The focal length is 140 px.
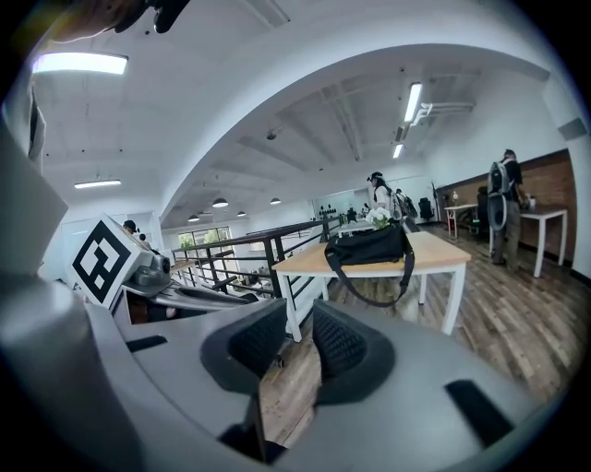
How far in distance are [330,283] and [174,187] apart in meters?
3.54

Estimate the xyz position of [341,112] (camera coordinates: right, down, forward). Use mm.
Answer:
(1042, -2826, 2574)

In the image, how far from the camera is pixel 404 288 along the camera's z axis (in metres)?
0.56

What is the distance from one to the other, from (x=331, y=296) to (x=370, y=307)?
0.55 metres

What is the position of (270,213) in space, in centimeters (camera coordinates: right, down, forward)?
(-140.6, -101.8, 727.0)

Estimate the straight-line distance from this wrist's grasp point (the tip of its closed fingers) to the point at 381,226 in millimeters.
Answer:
1029

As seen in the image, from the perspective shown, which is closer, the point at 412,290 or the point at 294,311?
the point at 294,311

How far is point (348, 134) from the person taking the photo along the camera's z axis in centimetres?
358.0

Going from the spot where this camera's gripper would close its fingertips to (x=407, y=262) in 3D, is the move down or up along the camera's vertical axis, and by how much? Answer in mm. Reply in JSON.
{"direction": "down", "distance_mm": 91}

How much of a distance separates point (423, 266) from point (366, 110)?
4019 millimetres

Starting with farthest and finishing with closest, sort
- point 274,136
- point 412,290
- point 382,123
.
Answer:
point 382,123
point 274,136
point 412,290

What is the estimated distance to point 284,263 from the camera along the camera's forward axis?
1.09m

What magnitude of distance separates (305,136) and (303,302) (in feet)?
14.38

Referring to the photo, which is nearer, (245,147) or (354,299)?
(354,299)

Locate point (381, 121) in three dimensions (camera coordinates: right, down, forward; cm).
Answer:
(244.3, -320.3, 298.8)

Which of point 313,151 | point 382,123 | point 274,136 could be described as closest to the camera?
point 274,136

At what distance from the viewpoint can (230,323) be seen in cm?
6.2

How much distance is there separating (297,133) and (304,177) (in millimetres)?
3207

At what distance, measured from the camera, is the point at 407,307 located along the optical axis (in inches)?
43.18

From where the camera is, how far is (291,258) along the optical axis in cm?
119.3

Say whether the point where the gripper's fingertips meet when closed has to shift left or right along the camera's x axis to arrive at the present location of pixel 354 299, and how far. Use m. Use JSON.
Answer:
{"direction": "right", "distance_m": 0.712}

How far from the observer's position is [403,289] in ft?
1.83

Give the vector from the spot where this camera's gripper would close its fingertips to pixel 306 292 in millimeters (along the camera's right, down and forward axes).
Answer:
(128, 715, 1584)

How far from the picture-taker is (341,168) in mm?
6063

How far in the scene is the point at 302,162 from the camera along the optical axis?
5.61m

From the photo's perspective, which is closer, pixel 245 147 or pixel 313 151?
pixel 245 147

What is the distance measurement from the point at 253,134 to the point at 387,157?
5442mm
